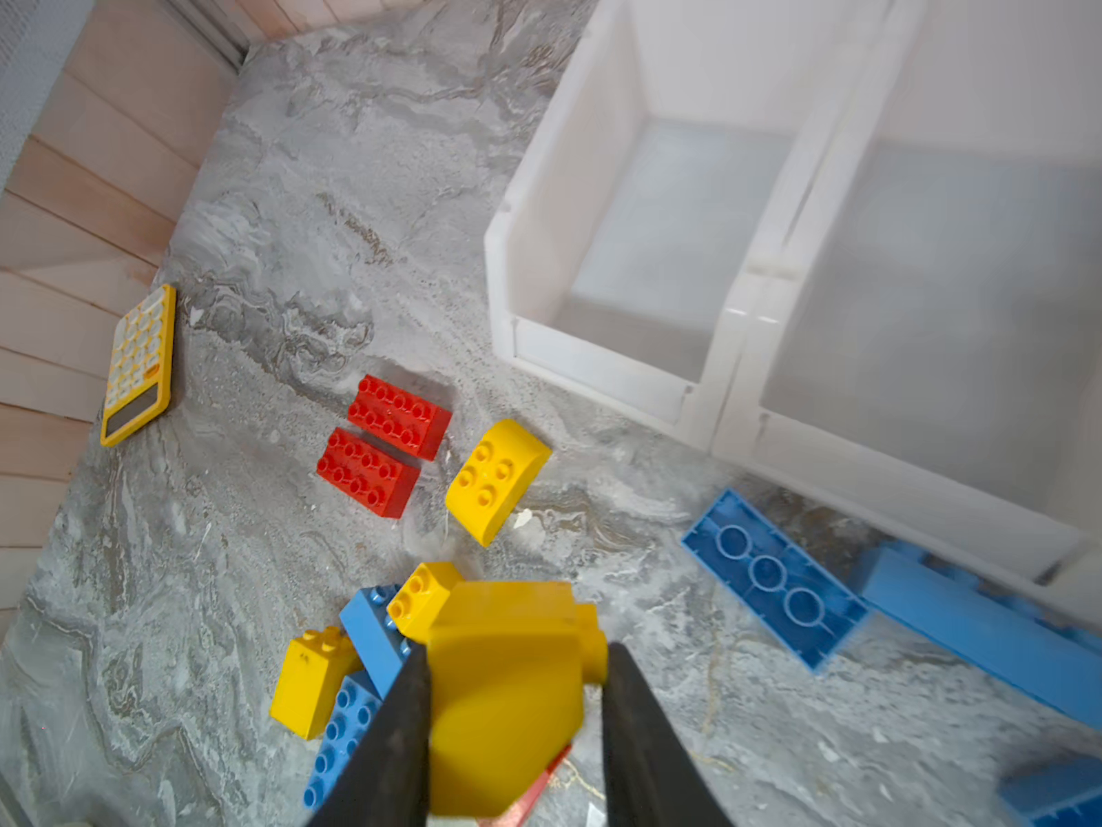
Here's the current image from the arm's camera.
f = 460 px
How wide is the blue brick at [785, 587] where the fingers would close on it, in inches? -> 1.2 inches.
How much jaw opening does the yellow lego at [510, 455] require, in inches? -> 1.4 inches.
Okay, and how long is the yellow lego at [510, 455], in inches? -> 2.3 inches.
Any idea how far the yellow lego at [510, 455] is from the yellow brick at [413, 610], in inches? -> 3.5 inches.
